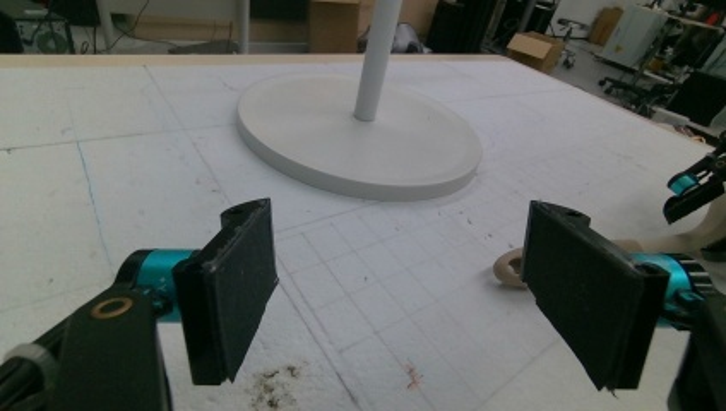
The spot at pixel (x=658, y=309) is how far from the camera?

Somewhere near 6.6 cm.

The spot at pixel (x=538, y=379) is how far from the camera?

Somewhere near 16.5 cm.

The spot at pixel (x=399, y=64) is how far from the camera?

Somewhere near 51.8 cm.

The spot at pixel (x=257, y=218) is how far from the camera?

Somewhere near 8.9 cm.

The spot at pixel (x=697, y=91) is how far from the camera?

Somewhere near 276.5 cm.

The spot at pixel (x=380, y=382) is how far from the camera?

Somewhere near 15.1 cm.

